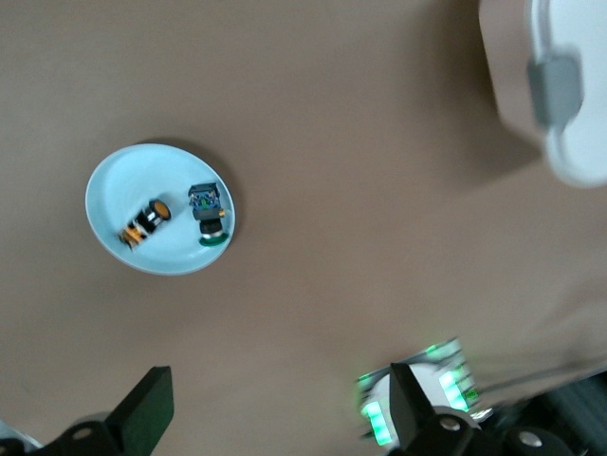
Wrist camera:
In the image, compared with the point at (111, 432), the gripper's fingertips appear higher.
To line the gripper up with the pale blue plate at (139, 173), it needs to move 20 cm left.
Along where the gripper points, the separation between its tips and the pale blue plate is 31 cm.
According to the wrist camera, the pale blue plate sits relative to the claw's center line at 11 cm up.
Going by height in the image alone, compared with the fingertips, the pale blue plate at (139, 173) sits higher.
